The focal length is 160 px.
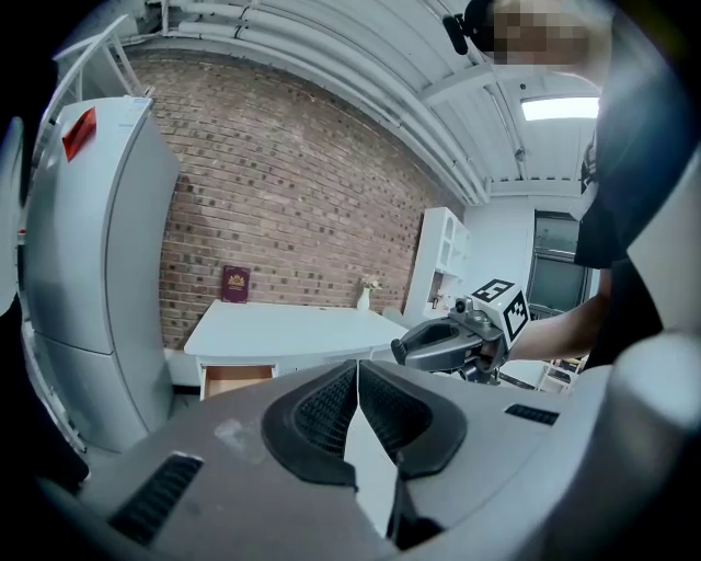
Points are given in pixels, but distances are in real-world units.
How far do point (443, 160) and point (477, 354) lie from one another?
6.997 feet

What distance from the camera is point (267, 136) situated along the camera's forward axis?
81.4cm

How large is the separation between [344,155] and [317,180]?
1.127 feet

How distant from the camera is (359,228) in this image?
1.354 meters

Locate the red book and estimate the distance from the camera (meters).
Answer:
[234,284], 0.882 meters

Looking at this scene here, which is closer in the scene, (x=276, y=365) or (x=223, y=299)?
(x=276, y=365)

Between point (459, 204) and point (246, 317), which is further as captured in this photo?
point (459, 204)

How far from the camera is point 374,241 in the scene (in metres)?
1.461

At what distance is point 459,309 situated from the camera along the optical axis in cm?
23.0

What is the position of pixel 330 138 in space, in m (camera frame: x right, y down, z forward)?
(-0.186, -1.103, 1.044)

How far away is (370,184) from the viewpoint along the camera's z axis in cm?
132.6

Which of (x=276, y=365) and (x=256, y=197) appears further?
(x=256, y=197)

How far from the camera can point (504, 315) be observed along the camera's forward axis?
0.161 meters

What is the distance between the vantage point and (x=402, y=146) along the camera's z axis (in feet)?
4.744

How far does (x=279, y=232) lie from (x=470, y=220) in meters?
2.761

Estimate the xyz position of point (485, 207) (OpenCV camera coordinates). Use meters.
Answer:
(2.086, -1.163, 2.096)

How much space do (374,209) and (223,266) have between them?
1.237 meters

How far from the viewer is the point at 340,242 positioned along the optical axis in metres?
1.279
